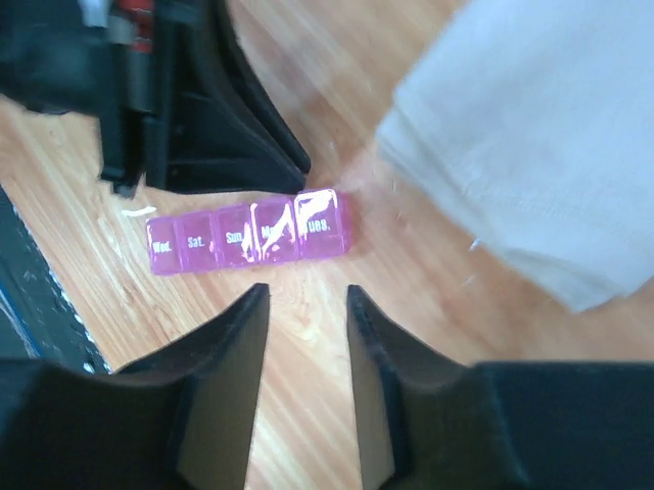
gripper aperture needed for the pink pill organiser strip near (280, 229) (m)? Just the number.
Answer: 0.038
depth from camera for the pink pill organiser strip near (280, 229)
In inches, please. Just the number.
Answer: 9.4
